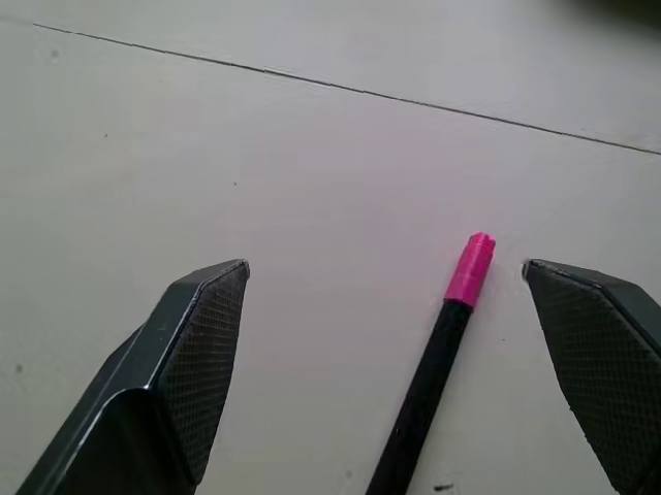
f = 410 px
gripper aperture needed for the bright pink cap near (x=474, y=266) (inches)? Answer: 0.5 inches.
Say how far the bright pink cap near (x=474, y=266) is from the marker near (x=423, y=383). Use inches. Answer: 2.1 inches.
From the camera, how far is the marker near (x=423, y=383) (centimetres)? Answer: 14.5 centimetres.
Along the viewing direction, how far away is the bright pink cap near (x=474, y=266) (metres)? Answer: 0.166 metres.
